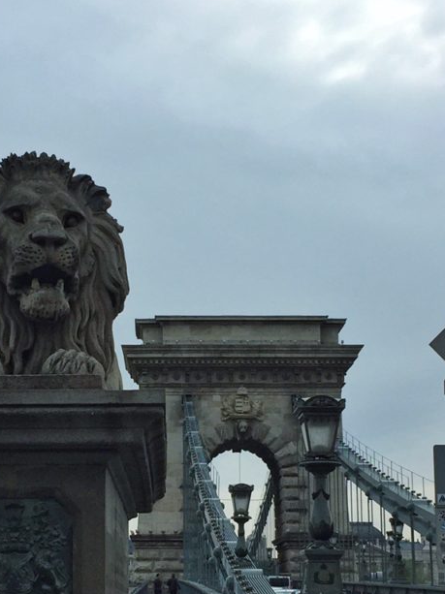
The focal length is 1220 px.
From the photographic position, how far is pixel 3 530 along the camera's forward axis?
4944mm

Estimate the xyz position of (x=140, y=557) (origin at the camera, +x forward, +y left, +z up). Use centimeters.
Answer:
(5217, 350, -1107)

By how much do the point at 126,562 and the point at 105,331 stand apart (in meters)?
1.51

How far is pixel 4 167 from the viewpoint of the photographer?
5.77 m

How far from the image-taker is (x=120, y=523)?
19.4 feet

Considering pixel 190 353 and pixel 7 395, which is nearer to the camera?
pixel 7 395

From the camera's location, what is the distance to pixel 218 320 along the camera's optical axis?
55.7 meters

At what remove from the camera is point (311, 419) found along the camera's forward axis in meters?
11.4

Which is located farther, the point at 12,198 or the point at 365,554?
the point at 365,554

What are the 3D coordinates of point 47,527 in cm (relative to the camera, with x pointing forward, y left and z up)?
(494, 71, -93)

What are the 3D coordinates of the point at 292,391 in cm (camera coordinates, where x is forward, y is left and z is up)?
(5392, -307, -418)

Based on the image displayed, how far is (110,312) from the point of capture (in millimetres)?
5790

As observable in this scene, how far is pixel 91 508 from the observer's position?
4985 mm

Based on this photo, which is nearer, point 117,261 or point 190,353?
point 117,261

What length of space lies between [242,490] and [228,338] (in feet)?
90.3

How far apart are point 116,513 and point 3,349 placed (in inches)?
36.2

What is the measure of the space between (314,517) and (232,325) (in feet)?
146

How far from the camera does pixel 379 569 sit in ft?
214

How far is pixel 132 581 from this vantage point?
162ft

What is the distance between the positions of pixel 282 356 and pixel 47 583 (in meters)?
48.5

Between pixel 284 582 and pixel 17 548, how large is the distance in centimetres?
3606

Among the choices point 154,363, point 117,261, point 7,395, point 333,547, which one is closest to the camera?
point 7,395

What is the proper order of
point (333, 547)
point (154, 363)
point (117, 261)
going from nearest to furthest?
point (117, 261) < point (333, 547) < point (154, 363)
